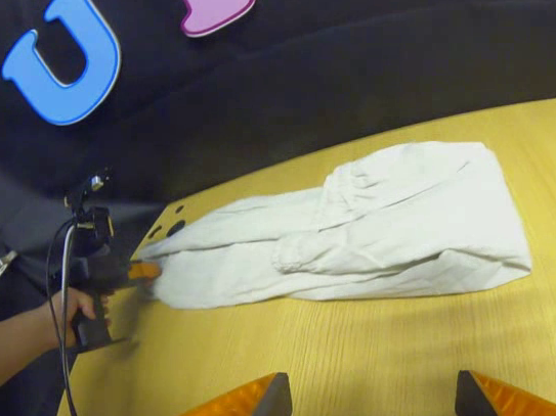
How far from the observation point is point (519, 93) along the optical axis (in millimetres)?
399

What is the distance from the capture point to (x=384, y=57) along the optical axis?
41.8 centimetres

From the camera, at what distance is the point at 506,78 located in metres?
0.39

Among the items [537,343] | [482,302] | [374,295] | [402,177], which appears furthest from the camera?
[402,177]

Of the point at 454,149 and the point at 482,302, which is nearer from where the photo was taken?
the point at 482,302

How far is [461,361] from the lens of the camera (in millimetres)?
206

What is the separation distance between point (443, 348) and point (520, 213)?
195 mm

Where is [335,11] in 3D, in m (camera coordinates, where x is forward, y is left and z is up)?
(0.374, -0.054, 0.310)

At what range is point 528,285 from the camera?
0.22 meters

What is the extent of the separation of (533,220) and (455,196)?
0.316ft

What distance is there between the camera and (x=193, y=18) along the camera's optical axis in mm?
392

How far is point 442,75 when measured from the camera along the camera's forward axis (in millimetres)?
419

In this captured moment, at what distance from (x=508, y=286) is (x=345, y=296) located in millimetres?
166

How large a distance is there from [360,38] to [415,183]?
0.824 ft

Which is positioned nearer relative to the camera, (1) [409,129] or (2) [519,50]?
(2) [519,50]

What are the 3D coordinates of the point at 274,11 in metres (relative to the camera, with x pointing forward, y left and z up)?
(0.387, 0.028, 0.313)

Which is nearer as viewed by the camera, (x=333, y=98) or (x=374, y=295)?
(x=374, y=295)

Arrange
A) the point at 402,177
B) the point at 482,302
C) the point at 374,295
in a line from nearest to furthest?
1. the point at 482,302
2. the point at 374,295
3. the point at 402,177

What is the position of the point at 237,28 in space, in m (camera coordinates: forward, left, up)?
(0.415, 0.081, 0.298)

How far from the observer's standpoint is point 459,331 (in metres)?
0.23

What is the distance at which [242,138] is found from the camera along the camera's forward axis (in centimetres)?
59.6

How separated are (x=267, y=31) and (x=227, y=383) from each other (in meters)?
0.51

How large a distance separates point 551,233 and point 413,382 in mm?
221
